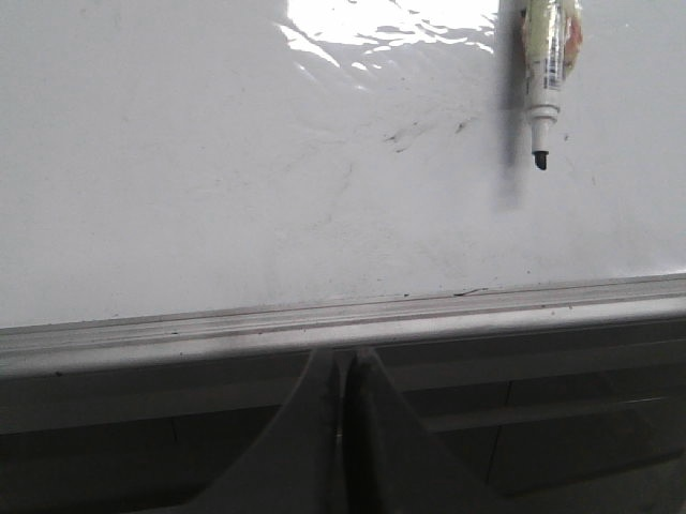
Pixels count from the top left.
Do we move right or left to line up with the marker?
right
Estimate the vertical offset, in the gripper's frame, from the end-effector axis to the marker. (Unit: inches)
up: 3.1 inches
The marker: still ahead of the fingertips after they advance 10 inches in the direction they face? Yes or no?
no
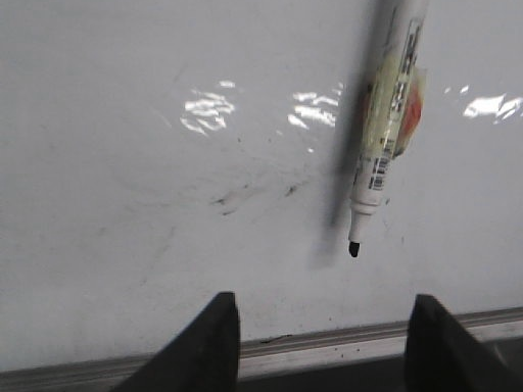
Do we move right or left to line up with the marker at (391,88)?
right
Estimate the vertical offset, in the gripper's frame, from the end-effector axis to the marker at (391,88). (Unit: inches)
up: 1.4 inches
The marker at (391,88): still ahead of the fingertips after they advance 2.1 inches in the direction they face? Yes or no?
yes
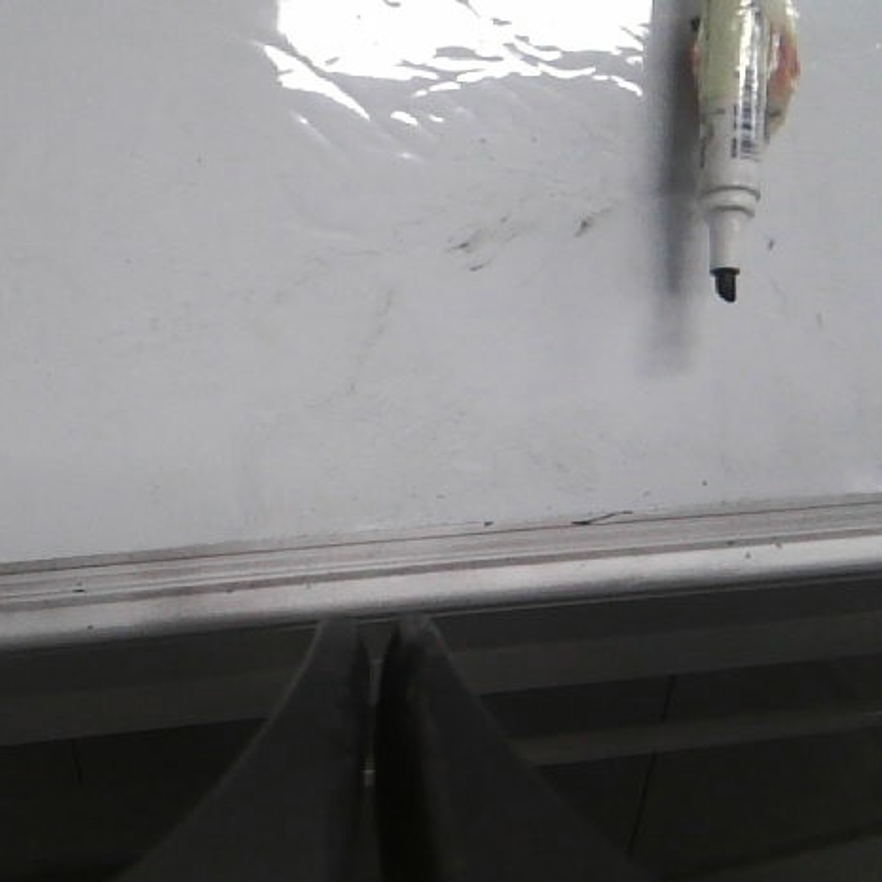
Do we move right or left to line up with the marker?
right
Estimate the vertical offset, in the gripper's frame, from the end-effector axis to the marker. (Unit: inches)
up: 2.8 inches
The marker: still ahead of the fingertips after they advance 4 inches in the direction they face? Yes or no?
yes
